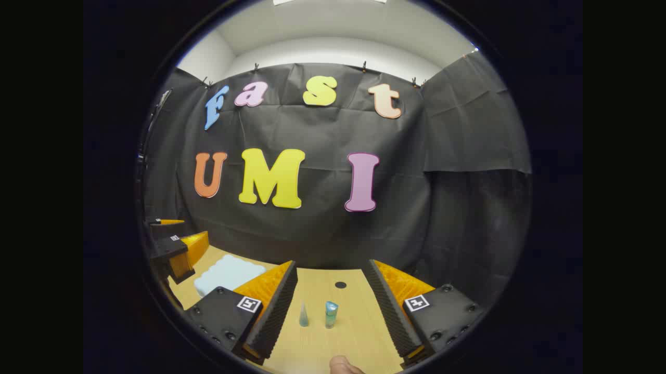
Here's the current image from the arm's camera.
For the log: distance between the spot at pixel (464, 123) and the bluish tube at (331, 314)? In centimeters, please. Answer in JSON.
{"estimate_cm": 113.5}

How much more distant than the bluish tube at (331, 314) is the spot at pixel (475, 198)? In centimeters, please. Answer in JSON.
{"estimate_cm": 25.2}

Find the real distance, not the image one, between the spot at pixel (475, 198) and the spot at pixel (375, 148). In centimeters, please. Answer in JSON.
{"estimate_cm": 60.9}

